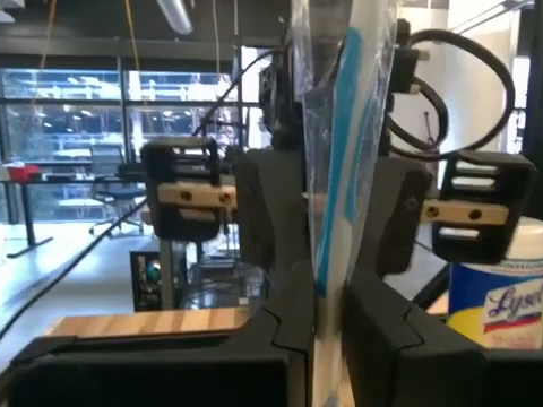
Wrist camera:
(1) distance from camera to the point at (68, 79)? (in centimetres)
Solution: 427
(2) How far back from the lens is the point at (199, 31)? (in centimetres)
Solution: 428
(3) Which is at a greater distance from the camera, the point at (122, 19) or the point at (11, 300)?
Solution: point at (122, 19)
(4) Along the viewing direction, how far away is the point at (230, 278)? (in centimetres)
Solution: 258
(5) Compared with the point at (341, 188), is the point at (136, 69) farther from the camera?
Solution: Yes
